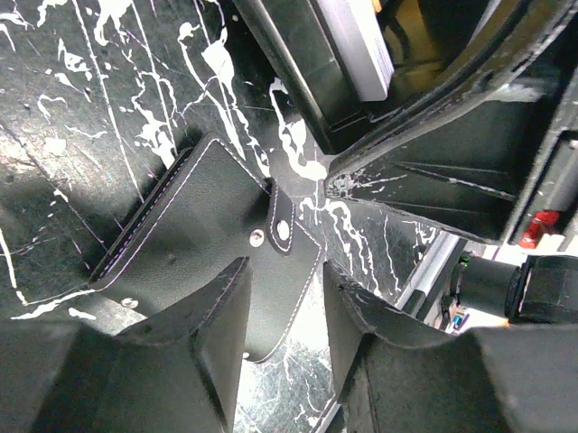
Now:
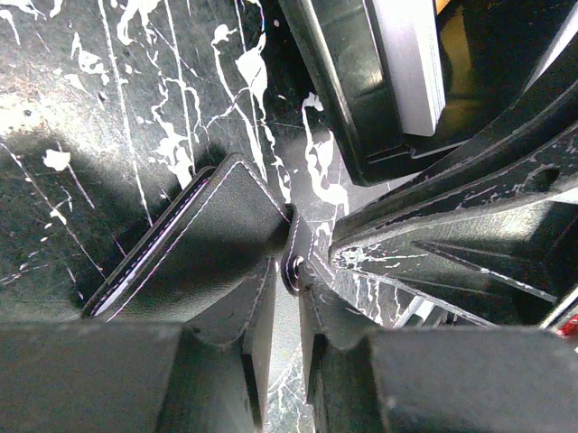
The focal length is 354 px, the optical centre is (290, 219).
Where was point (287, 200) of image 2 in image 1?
[267, 176]
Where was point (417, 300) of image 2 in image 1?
[416, 274]
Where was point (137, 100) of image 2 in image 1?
[118, 92]
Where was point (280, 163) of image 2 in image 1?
[255, 143]
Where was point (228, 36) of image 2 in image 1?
[192, 32]
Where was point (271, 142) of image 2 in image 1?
[244, 124]
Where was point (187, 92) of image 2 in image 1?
[161, 83]
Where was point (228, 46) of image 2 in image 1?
[193, 41]
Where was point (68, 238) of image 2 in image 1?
[71, 214]
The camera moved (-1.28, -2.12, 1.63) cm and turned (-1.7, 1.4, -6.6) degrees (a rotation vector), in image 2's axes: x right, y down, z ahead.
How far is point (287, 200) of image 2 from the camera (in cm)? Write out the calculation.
Match in image 1: (267, 176)
Lens distortion: small
Without the rotation = (267, 176) rotated by (1.7, -1.4, 6.6) degrees = (264, 162)
Shift in y = 162 − 200 = -38 px
Pixels from centre = 162 − 219 = -57 px
Depth = (focal length × move down − pixels from centre × move ahead) / shift = (354 × (-2.12) − (-57) × 1.63) / (-38) = (-750.48 − (-92.91)) / (-38) = -657.57 / (-38) = 17.3 cm
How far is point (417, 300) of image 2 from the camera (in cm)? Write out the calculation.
Match in image 1: (416, 274)
Lens distortion: small
Without the rotation = (416, 274) rotated by (1.7, -1.4, 6.6) degrees = (399, 276)
Shift in y = 276 − 300 = -24 px
Pixels from centre = 276 − 219 = 57 px
Depth = (focal length × move down − pixels from centre × move ahead) / shift = (354 × (-2.12) − 57 × 1.63) / (-24) = (-750.48 − 92.91) / (-24) = -843.39 / (-24) = 35.1 cm
